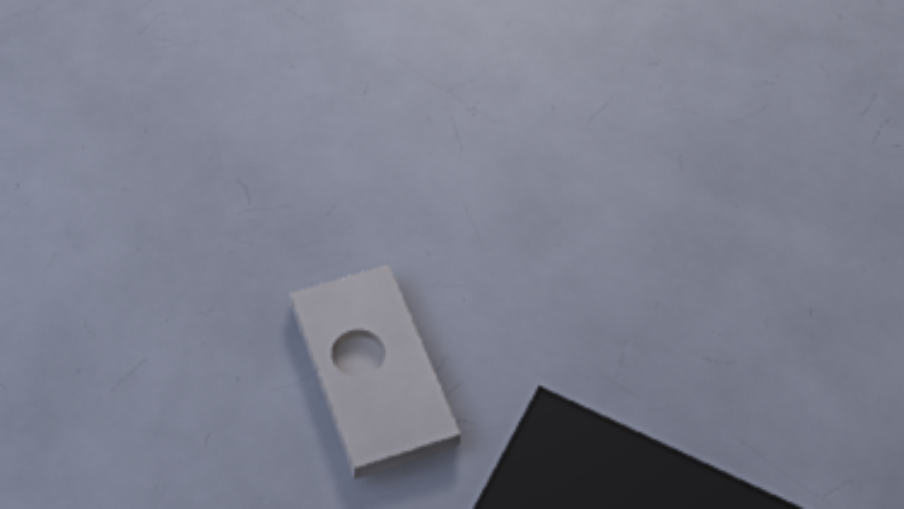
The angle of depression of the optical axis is 56°.
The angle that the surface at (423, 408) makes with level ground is 0°.
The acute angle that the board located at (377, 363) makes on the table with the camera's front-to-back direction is 25°.
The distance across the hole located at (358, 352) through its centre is 1.0 in.
